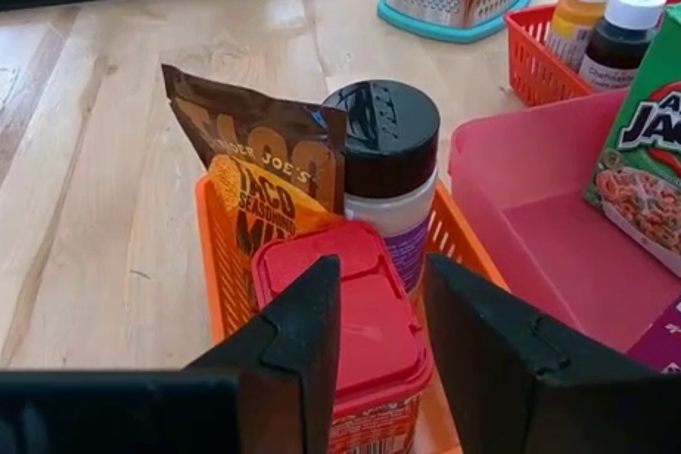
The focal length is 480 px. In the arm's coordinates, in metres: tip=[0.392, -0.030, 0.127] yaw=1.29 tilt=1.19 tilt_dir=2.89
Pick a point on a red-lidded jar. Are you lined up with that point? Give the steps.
Red-lidded jar: at (385, 363)
Going straight down, the gripper lands at: (380, 365)
Gap right in the image ~ 0.001 m
Gap up in the image ~ 0.000 m
Image right, in the arm's axes = (cos(yaw), sin(yaw)) = (cos(1.29), sin(1.29)) = (0.277, 0.961)
Image up, in the arm's axes = (-sin(yaw), cos(yaw)) = (-0.961, 0.277)
Move = gap right * image right + gap up * image up = 0.001 * (0.277, 0.961) + 0.000 * (-0.961, 0.277) = (0.000, 0.001) m
Target = tip + move = (0.392, -0.030) + (0.000, 0.001) = (0.392, -0.029) m
Length of the move = sqrt(0.000**2 + 0.001**2) = 0.001 m
Lined up (within 0.02 m)? 0.001 < 0.02, so yes
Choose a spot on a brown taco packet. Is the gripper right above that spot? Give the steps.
Brown taco packet: at (267, 142)
Going straight down, the gripper lands at: (380, 365)
Gap right in the image ~ -0.036 m
Gap up in the image ~ 0.070 m
Image right, in the arm's axes = (cos(yaw), sin(yaw)) = (cos(1.29), sin(1.29)) = (0.277, 0.961)
Image up, in the arm's axes = (-sin(yaw), cos(yaw)) = (-0.961, 0.277)
Move = gap right * image right + gap up * image up = -0.036 * (0.277, 0.961) + 0.070 * (-0.961, 0.277) = (-0.077, -0.015) m
Target = tip + move = (0.392, -0.030) + (-0.077, -0.015) = (0.315, -0.045) m
Length of the move = sqrt((-0.077)**2 + (-0.015)**2) = 0.078 m
Lined up (within 0.02 m)? 0.078 >= 0.02, so no
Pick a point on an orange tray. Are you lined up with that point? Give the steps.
Orange tray: at (451, 238)
Going straight down, the gripper lands at: (380, 365)
Gap right in the image ~ 0.037 m
Gap up in the image ~ 0.078 m
Image right, in the arm's axes = (cos(yaw), sin(yaw)) = (cos(1.29), sin(1.29)) = (0.277, 0.961)
Image up, in the arm's axes = (-sin(yaw), cos(yaw)) = (-0.961, 0.277)
Move = gap right * image right + gap up * image up = 0.037 * (0.277, 0.961) + 0.078 * (-0.961, 0.277) = (-0.065, 0.057) m
Target = tip + move = (0.392, -0.030) + (-0.065, 0.057) = (0.327, 0.027) m
Length of the move = sqrt((-0.065)**2 + 0.057**2) = 0.086 m
Lined up (within 0.02 m)? 0.086 >= 0.02, so no
